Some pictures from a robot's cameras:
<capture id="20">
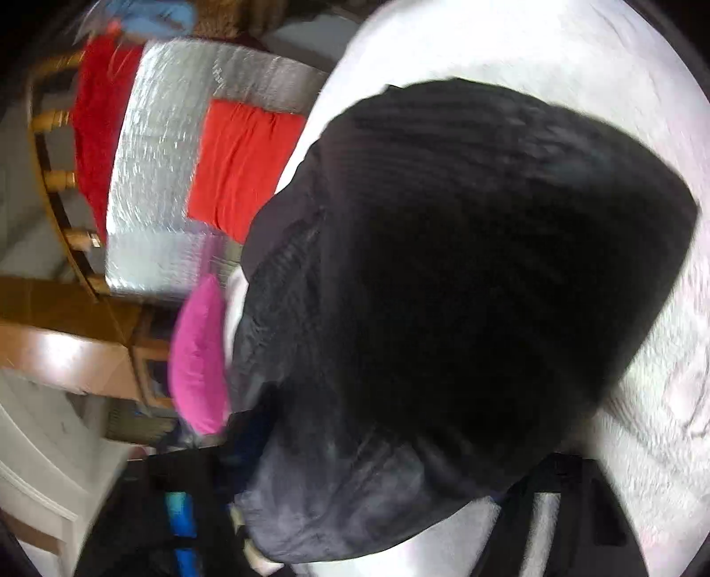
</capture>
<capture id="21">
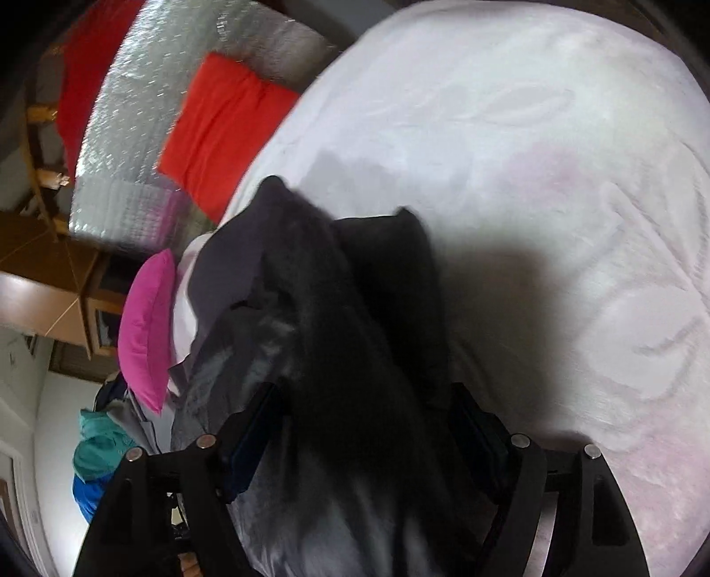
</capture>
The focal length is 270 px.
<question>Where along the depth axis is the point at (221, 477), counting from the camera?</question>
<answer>2.5 inches</answer>
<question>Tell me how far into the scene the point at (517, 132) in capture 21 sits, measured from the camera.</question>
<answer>3.8 inches</answer>
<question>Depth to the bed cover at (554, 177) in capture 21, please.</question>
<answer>3.3 inches</answer>
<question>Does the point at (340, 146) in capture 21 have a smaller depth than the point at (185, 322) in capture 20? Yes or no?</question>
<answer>Yes</answer>
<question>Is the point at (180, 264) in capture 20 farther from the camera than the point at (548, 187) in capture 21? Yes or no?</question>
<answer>Yes</answer>
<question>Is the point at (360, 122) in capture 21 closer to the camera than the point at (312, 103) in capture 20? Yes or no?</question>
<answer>Yes</answer>
